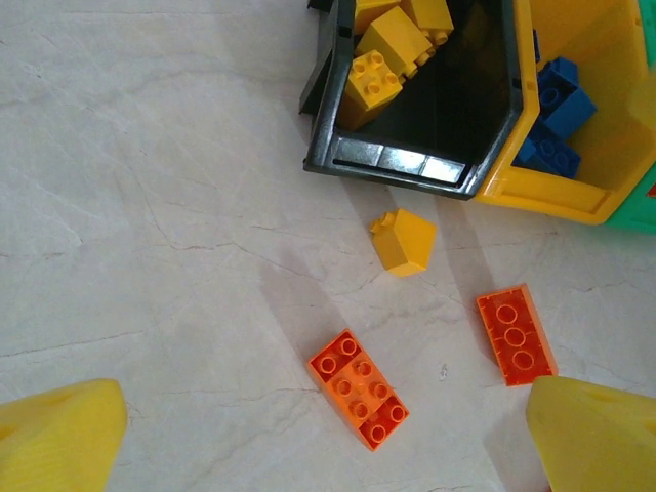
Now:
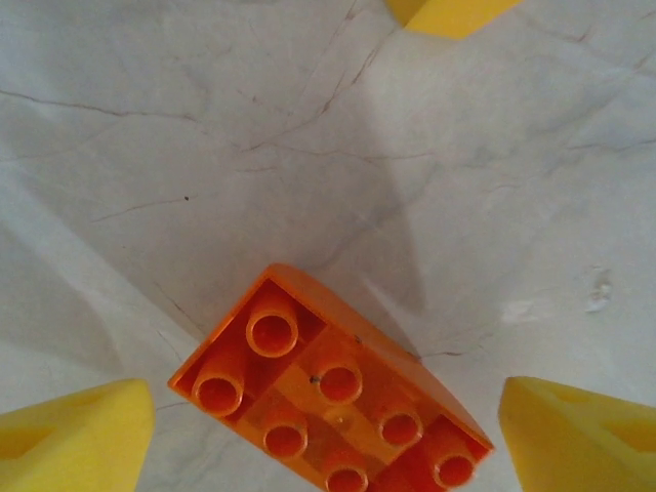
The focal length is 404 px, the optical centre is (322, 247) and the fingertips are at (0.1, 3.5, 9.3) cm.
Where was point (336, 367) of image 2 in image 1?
[365, 362]
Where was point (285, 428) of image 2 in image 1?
[344, 385]
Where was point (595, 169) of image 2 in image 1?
[439, 326]
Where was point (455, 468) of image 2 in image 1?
[398, 412]
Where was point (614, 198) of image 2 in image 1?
[446, 337]
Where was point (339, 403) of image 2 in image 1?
[365, 374]
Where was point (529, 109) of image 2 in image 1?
[420, 301]
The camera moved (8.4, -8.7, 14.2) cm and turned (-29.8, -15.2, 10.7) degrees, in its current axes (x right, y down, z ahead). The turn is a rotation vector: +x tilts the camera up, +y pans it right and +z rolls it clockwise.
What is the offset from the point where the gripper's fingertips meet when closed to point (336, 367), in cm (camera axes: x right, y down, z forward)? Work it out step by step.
In image 1: (365, 362)
Lens distortion: small
Without the rotation = (365, 362) rotated by (29.8, 15.2, -10.7) degrees = (483, 126)
Parallax in y = 126 − 367 = -241 px
Pixels from centre = 126 − 247 = -121 px
Depth = (focal length × move down − pixels from centre × move ahead) / parallax = (404 × (-8.7) − (-121) × 14.2) / (-241) = (-3514.8 − (-1718.2)) / (-241) = -1796.6 / (-241) = 7.5 cm
Right of the camera = (x − centre x) × depth / focal length = (336 − 322) × 7.5 / 404 = 0.3 cm
Down from the camera = (y − centre y) × depth / focal length = (367 − 247) × 7.5 / 404 = 2.2 cm
Offset = (right, down, depth) − fingertips = (0.3, 2.2, 7.5) − (0.1, 3.5, 9.3) = (0.2, -1.3, -1.8) cm
Between the fingers? no
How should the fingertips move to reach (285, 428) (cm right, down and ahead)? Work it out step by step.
In image 1: (344, 385)
Lens distortion: small
Without the rotation = (344, 385) rotated by (29.8, 15.2, -10.7) degrees = (461, 153)
Parallax in y = 153 − 428 = -275 px
Pixels from centre = 153 − 247 = -94 px
Depth = (focal length × move down − pixels from centre × move ahead) / parallax = (404 × (-8.7) − (-94) × 14.2) / (-275) = (-3514.8 − (-1334.8)) / (-275) = -2180 / (-275) = 7.9 cm
Right of the camera = (x − centre x) × depth / focal length = (285 − 322) × 7.9 / 404 = -0.7 cm
Down from the camera = (y − centre y) × depth / focal length = (428 − 247) × 7.9 / 404 = 3.5 cm
Offset = (right, down, depth) − fingertips = (-0.7, 3.5, 7.9) − (0.1, 3.5, 9.3) = (-0.8, 0.0, -1.4) cm
Between the fingers? yes
